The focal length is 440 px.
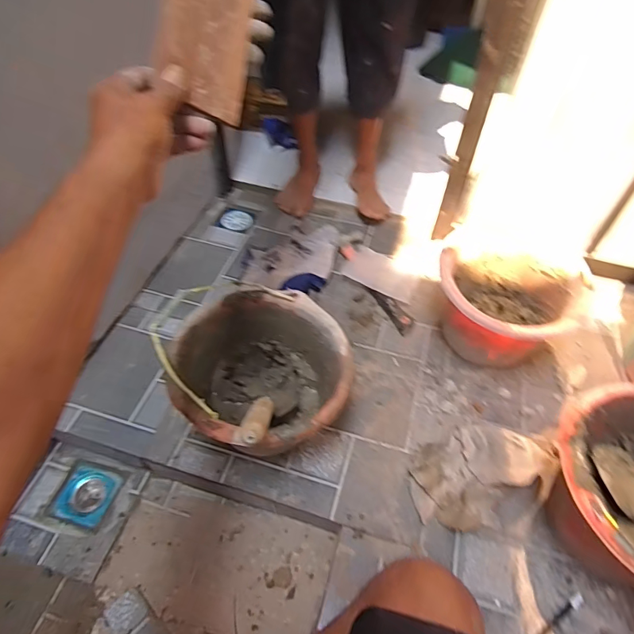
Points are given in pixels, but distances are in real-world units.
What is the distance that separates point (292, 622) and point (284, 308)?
51.5 cm

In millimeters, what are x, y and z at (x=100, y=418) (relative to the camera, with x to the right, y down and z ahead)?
(-412, 193, 832)

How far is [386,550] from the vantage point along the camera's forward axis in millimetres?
695

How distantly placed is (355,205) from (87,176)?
0.943 meters

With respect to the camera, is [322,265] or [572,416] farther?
[322,265]

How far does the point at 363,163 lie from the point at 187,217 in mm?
492

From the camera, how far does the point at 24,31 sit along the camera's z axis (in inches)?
28.02

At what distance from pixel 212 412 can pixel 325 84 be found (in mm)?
935

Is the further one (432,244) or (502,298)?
(432,244)

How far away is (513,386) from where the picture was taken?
0.889 m

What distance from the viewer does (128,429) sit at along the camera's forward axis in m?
0.819

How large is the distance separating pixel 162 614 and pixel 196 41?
824 millimetres

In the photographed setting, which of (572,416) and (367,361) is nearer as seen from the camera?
(572,416)

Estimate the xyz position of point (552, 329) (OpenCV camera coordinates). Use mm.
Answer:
(396, 21, 733)

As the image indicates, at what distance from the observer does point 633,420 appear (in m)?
0.713

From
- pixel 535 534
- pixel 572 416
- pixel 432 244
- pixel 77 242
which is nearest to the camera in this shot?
pixel 77 242

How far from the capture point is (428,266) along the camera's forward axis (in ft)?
3.622

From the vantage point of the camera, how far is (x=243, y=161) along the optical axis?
1.344 metres

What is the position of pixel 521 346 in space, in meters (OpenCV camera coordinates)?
(0.359, 0.051, 0.765)

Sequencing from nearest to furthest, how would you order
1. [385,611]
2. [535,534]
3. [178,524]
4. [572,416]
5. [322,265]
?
1. [385,611]
2. [572,416]
3. [535,534]
4. [178,524]
5. [322,265]

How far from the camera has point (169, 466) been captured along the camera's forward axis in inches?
30.58

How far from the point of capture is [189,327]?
0.727 metres

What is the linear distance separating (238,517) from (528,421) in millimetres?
581
